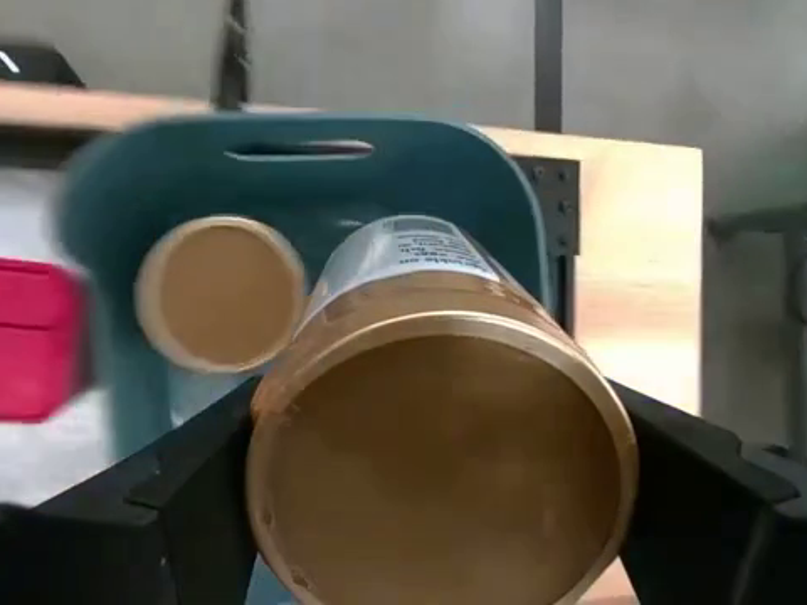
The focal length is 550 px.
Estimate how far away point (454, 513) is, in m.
0.084
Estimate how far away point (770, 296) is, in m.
1.498
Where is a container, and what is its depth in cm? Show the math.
Position in the image: (444, 451)
Edges: (254, 410), (622, 410)
Span in the image = 622 − 254 = 368 px
Actual span ≈ 5.3 cm
Distance = focal length × actual span / span in the image = 550 × 5.3 / 368 = 7.9 cm
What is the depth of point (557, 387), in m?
0.079
